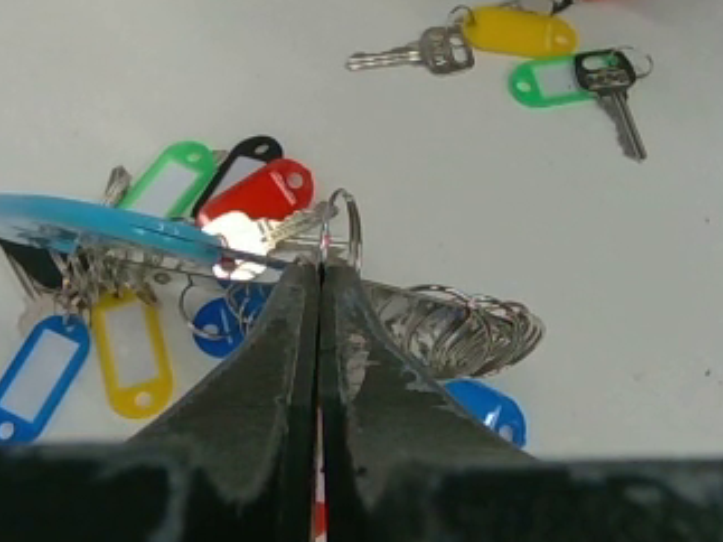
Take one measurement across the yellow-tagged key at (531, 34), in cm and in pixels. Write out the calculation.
True span ≈ 5.0 cm
Endpoints: (462, 24), (579, 42)
Span in the image = √((579 - 462)² + (42 - 24)²) = 118 px
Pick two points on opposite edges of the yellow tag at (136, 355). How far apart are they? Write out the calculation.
True span ≈ 2.3 cm
Endpoints: (100, 364), (166, 349)
Span in the image = √((166 - 100)² + (364 - 349)²) = 68 px
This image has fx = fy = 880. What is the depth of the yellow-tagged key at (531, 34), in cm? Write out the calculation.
Distance = focal length · true span / span in the image = 880 · 5.0 / 118 = 37.3 cm
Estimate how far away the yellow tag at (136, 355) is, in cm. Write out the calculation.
Distance = focal length · true span / span in the image = 880 · 2.3 / 68 = 29.8 cm
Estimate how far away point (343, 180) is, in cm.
33.6
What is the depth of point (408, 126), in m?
0.348
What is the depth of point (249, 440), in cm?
7.8
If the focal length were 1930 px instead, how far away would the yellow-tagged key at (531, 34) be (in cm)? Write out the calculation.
Distance = focal length · true span / span in the image = 1930 · 5.0 / 118 = 81.8 cm
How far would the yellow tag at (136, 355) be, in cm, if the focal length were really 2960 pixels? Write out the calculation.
Distance = focal length · true span / span in the image = 2960 · 2.3 / 68 = 100.1 cm
